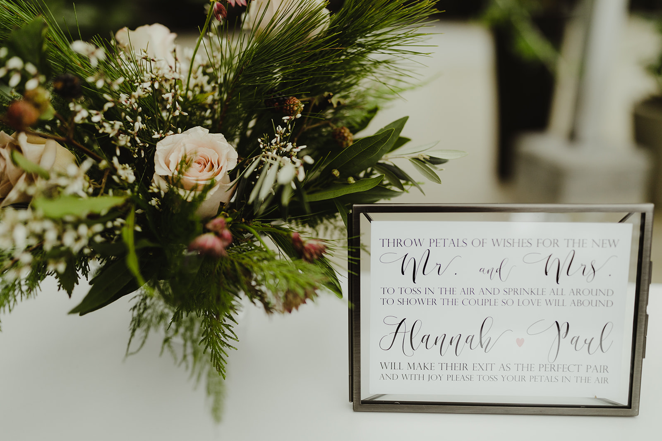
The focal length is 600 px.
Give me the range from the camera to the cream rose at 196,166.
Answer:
421 mm.
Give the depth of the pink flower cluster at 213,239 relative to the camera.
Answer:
365 mm.
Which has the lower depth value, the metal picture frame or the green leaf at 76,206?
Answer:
The green leaf.
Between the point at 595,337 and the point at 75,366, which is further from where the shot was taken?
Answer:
The point at 75,366.
